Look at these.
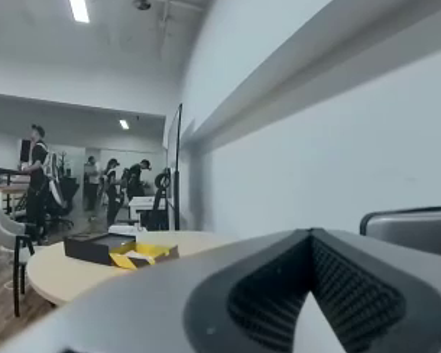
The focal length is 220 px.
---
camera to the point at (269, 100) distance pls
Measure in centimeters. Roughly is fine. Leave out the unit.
99
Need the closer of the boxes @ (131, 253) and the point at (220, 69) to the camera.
boxes @ (131, 253)
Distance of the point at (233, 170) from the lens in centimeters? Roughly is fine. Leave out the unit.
145
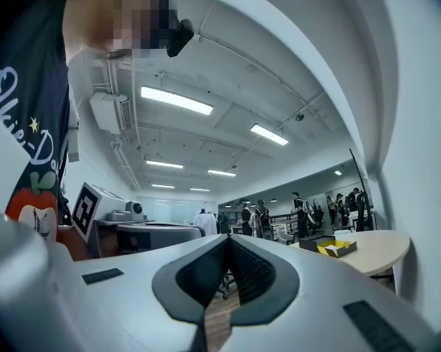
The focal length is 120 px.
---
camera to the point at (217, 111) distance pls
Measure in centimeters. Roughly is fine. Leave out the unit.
263
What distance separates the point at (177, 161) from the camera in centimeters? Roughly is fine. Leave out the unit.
532
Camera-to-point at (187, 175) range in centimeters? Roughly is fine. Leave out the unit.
616
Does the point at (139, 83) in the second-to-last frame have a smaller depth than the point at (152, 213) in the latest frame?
Yes.
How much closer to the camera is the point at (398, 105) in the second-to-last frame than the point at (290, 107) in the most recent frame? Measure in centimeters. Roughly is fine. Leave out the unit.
188
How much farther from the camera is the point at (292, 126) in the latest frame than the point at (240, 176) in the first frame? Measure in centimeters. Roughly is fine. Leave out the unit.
140
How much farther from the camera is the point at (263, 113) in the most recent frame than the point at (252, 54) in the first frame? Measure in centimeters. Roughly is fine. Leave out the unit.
162
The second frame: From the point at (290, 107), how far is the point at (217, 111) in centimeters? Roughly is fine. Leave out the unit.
170
